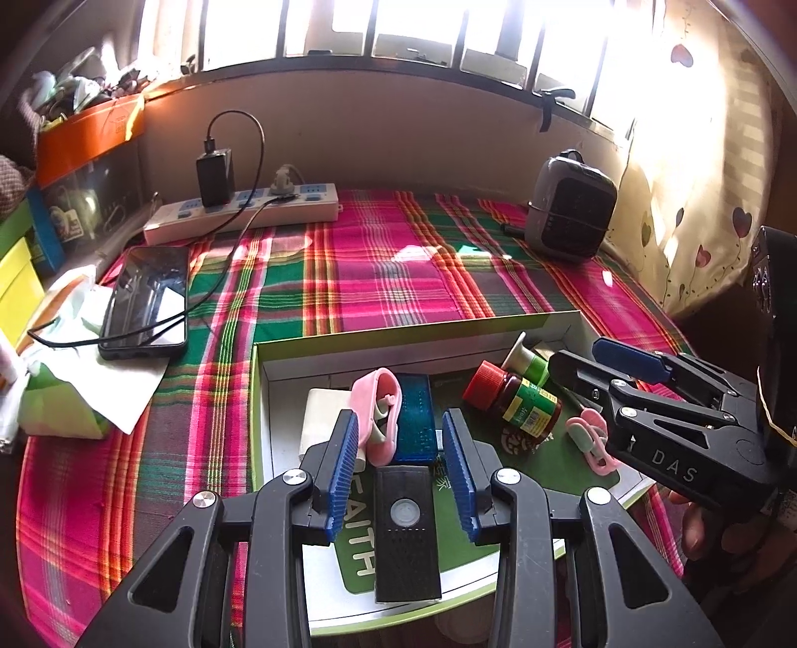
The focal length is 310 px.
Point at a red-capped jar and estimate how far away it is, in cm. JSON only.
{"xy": [527, 408], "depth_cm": 15.8}
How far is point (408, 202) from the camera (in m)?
0.416
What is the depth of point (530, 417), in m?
0.157
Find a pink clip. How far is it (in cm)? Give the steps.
Position in the image: (380, 383)
Endpoints: (367, 459), (379, 368)
Size in pixels = √((379 - 367)² + (459 - 368)²) = 92 px
Real size ≈ 4.7 cm
Depth = focal length × real size / size in pixels = 310 × 4.7 / 92 = 15.8 cm
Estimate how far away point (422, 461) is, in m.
0.150
